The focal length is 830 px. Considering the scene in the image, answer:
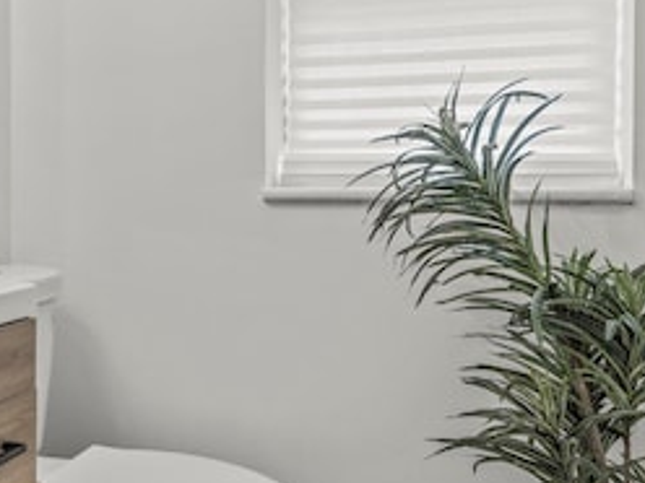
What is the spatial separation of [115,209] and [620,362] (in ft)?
3.93

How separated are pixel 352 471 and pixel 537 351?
2.07ft

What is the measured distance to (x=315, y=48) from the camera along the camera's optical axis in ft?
6.59

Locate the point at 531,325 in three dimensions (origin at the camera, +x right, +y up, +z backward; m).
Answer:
(0.33, -0.13, -1.42)

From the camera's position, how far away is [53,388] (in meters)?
2.09

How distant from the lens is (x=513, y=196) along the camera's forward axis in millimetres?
1875

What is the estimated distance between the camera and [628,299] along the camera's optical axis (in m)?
1.44

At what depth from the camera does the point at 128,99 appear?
203cm

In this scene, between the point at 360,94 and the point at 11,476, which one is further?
the point at 360,94

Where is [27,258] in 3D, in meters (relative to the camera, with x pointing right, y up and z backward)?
(-0.79, -0.04, -2.11)

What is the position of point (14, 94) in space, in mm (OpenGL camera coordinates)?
(-827, 395, -2101)

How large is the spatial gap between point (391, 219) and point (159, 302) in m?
0.61

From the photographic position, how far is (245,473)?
1729 mm

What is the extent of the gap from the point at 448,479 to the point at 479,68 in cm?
92

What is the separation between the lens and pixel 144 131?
2024 millimetres

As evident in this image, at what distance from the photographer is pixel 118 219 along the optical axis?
2.05 m

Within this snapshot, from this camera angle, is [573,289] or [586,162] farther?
[586,162]

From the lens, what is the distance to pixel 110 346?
2060 mm

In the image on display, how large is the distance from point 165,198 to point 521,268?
90 cm

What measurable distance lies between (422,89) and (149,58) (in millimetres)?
669
